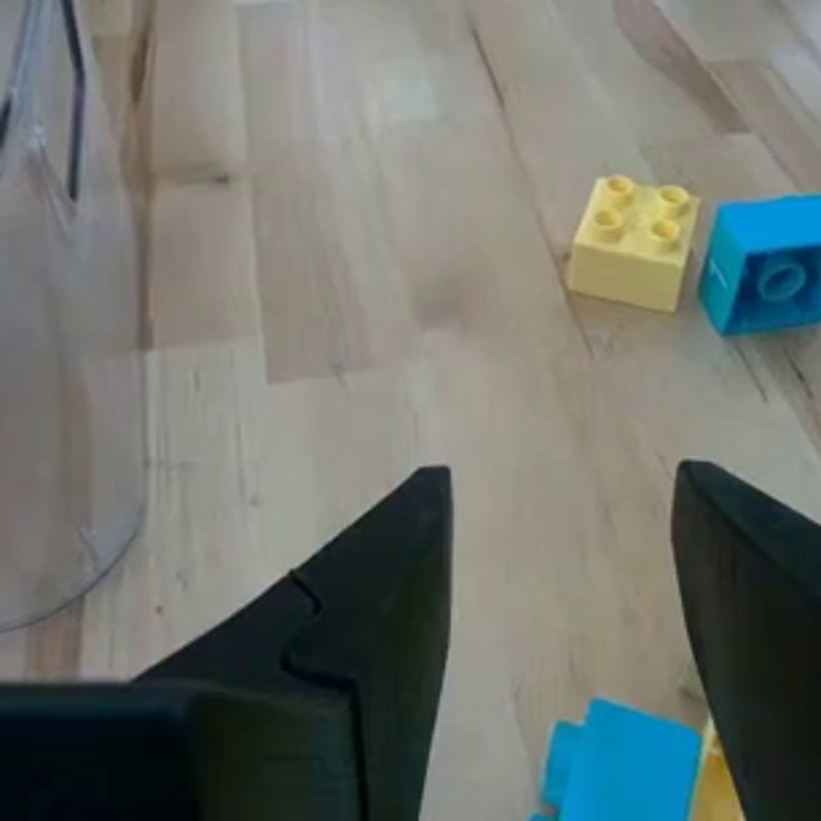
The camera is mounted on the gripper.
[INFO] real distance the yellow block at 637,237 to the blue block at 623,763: 14.4 cm.
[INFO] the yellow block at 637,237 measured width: 3.2 cm.
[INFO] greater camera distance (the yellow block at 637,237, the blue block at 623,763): The yellow block.
